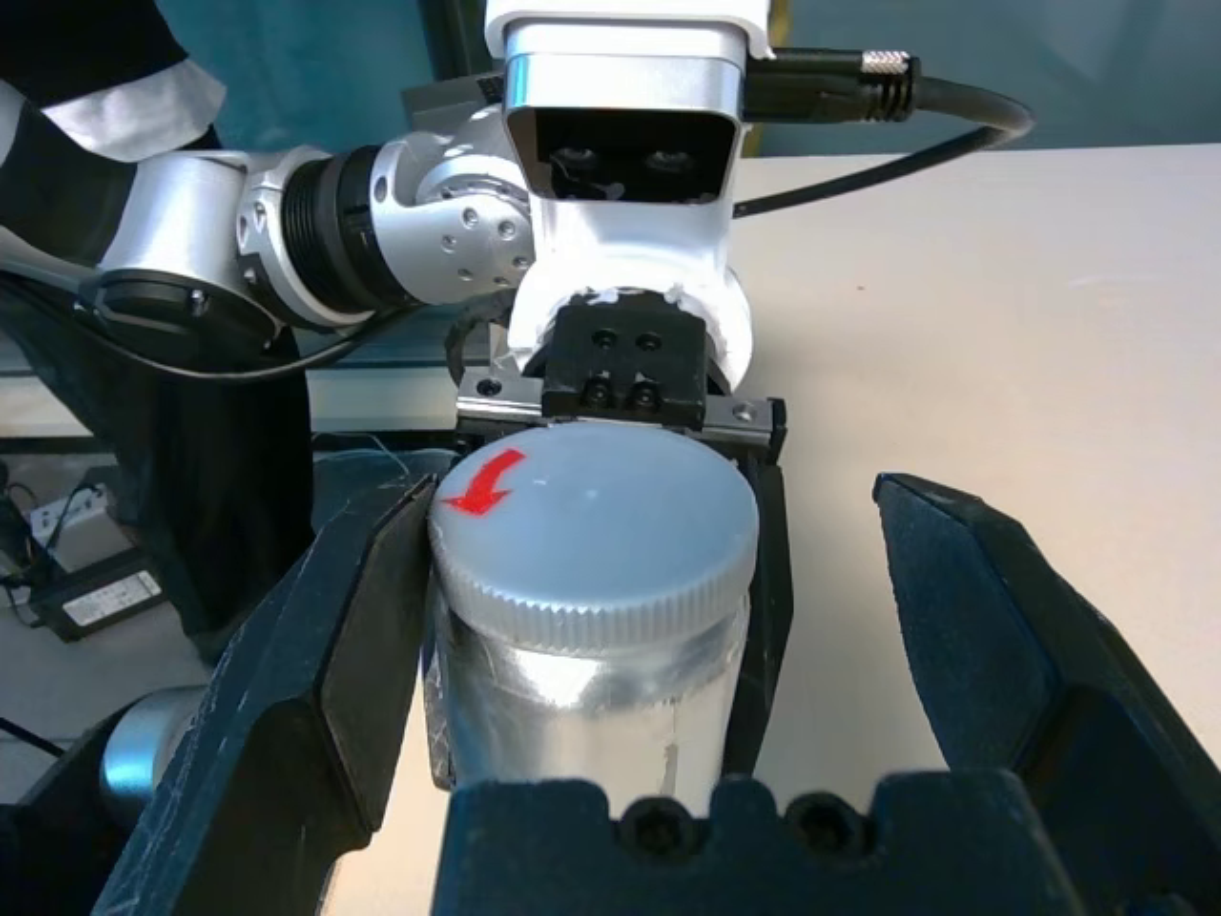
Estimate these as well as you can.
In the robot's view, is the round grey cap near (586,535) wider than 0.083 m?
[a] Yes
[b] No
b
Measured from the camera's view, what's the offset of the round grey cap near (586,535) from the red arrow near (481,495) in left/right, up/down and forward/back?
0.017 m to the right, 0.005 m down and 0.009 m back
